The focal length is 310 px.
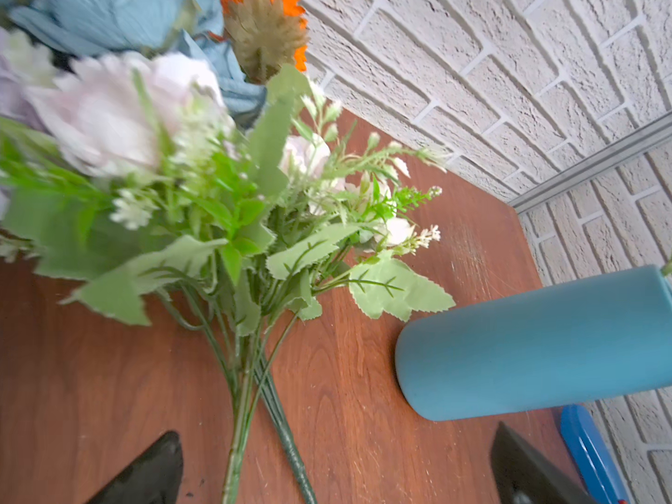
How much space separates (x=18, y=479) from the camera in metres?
0.150

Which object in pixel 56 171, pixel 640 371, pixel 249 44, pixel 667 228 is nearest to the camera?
pixel 56 171

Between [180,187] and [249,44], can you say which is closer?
[180,187]

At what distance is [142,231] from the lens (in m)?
0.109

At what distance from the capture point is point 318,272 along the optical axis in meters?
0.201

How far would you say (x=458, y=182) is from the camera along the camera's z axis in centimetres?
61.2

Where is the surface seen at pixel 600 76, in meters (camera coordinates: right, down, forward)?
(0.425, -0.262, 0.511)

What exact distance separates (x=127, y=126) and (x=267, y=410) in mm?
202

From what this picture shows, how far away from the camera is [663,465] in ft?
1.767

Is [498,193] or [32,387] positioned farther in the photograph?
[498,193]

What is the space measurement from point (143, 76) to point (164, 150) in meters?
0.022

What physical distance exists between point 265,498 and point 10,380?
0.532 ft

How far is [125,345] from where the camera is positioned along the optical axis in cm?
19.7

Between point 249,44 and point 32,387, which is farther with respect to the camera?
point 249,44

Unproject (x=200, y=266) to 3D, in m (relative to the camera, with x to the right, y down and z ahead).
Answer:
(-0.048, 0.005, 0.112)

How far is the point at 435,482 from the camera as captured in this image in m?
0.304

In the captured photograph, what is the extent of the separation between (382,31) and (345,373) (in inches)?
15.37

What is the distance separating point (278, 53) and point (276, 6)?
3.4 centimetres

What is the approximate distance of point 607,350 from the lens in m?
0.202

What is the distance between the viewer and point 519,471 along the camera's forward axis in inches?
3.00

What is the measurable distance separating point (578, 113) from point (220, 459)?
2.403ft

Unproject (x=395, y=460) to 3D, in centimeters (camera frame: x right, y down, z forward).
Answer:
(5.5, 18.2, 28.5)

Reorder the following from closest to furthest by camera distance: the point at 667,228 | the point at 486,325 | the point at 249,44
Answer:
the point at 486,325
the point at 249,44
the point at 667,228
